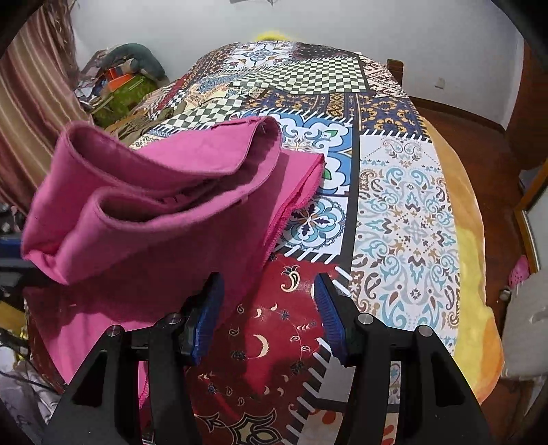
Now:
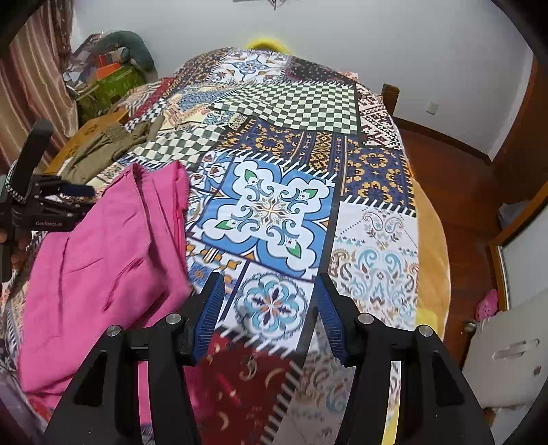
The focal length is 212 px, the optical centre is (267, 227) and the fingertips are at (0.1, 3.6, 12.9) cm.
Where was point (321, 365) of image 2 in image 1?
[370, 270]
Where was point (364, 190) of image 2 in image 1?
[379, 125]
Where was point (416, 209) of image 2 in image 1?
[431, 138]
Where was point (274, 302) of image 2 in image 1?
[311, 215]
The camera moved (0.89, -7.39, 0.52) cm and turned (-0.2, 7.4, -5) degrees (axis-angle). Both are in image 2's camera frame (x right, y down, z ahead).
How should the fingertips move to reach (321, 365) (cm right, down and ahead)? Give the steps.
Same point in image 1: (370, 270)
Lens distortion: too large to triangulate
Estimated depth ≈ 13.7 cm
Right of the camera ≈ 4.2 cm
Down from the camera ≈ 10.9 cm
From the fingertips = (right, down, depth) − fingertips = (4.2, 10.9, 13.7) − (0.1, 3.6, 12.9) = (4.1, 7.3, 0.8) cm
Between the fingers? no
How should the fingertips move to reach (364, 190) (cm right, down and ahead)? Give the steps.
Same point in image 1: (379, 125)
Lens distortion: too large to triangulate
Estimated depth ≈ 22.9 cm
Right of the camera ≈ 11.4 cm
Down from the camera ≈ -4.3 cm
From the fingertips = (right, down, depth) − fingertips = (11.4, -4.3, 22.9) − (0.1, 3.6, 12.9) = (11.3, -7.9, 10.0) cm
Between the fingers? no
